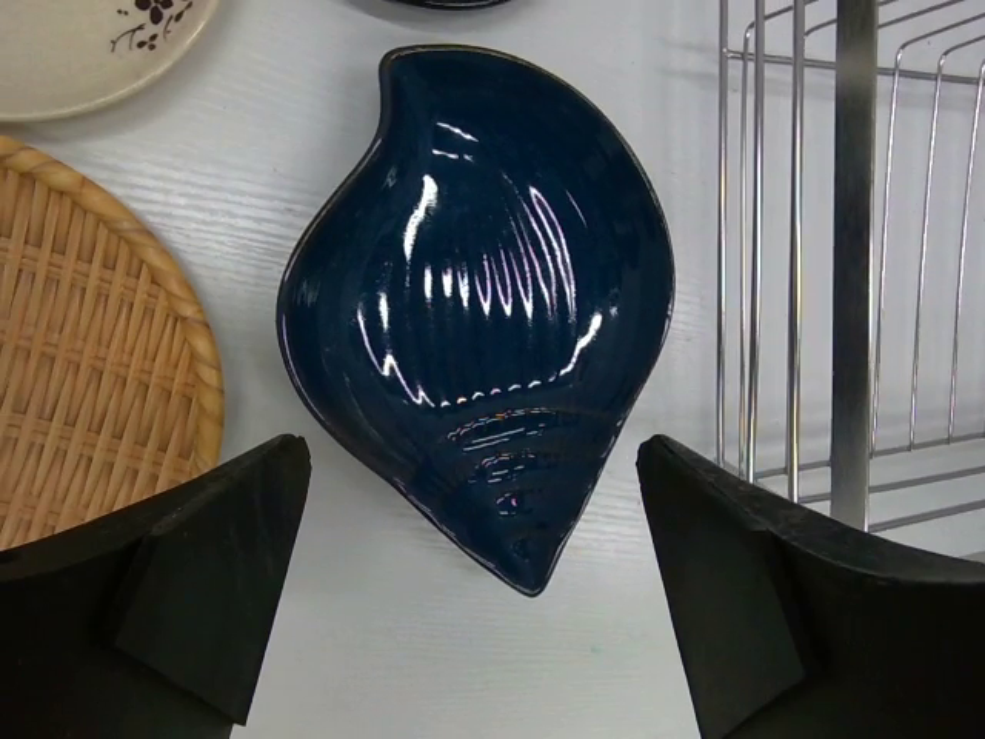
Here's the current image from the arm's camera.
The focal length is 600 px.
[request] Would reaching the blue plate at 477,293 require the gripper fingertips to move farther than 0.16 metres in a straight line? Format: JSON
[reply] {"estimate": false}
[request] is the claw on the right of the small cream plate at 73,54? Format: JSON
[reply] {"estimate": true}
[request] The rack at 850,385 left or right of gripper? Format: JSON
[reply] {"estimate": "right"}
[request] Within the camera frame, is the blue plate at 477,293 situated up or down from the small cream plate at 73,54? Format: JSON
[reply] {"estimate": "down"}
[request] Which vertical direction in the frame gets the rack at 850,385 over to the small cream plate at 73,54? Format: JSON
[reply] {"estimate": "up"}
